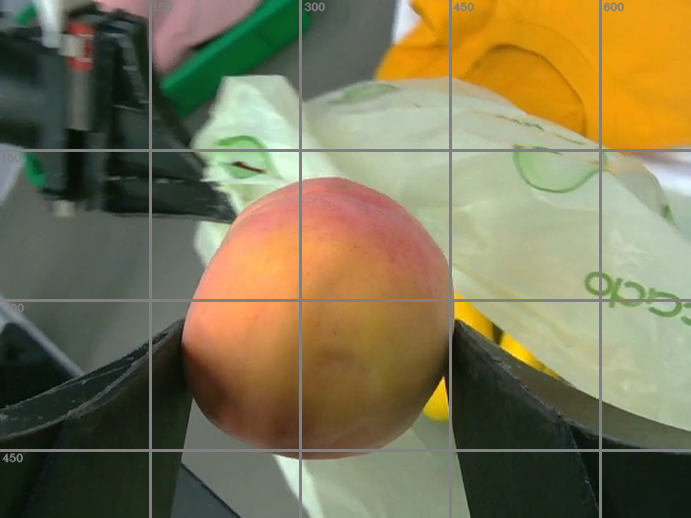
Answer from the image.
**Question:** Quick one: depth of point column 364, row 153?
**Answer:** 250 millimeters

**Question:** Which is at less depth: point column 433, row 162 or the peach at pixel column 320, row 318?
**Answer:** The peach at pixel column 320, row 318

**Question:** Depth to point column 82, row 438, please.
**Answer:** 73 millimeters

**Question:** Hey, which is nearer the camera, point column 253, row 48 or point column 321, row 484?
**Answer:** Point column 321, row 484

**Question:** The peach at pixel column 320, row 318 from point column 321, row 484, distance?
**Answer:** 209 millimeters

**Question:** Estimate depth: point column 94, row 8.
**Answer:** 234 millimeters

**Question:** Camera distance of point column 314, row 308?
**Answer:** 107 millimeters

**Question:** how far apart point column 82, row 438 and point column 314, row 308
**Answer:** 51 millimeters

